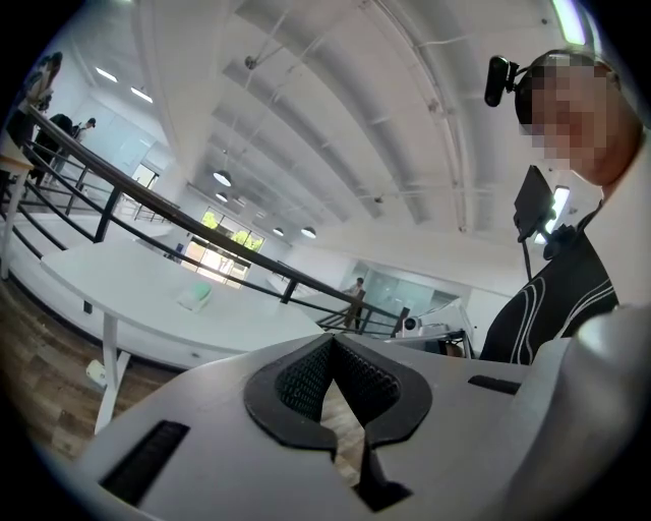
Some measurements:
### How far is pixel (434, 277) from pixel (280, 136) in m? A rough figure will do. Leave out the unit.
5.3

### Can you see whether pixel (434, 277) or pixel (381, 259) is farther from the camera?
pixel (381, 259)

### Give me the range from the camera to pixel (249, 239). In m, please. A rough figure will do. Leave out the unit.
6.5

### Which is farther away in this picture, pixel (424, 226) or pixel (285, 135)?
pixel (424, 226)

